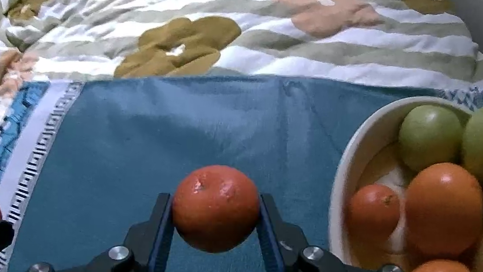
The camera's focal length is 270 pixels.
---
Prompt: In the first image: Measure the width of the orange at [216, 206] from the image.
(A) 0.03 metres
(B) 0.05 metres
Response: A

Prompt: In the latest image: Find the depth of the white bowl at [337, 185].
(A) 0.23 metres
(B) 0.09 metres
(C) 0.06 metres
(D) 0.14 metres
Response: D

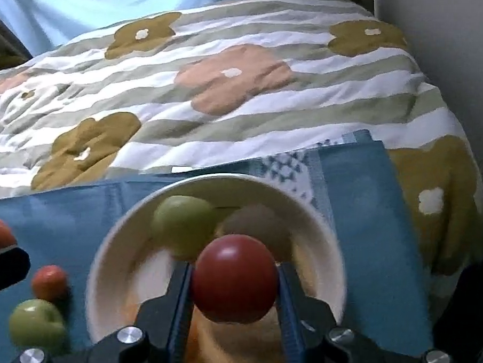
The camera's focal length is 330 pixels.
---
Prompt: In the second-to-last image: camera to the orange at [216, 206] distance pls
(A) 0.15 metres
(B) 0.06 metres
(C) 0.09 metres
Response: C

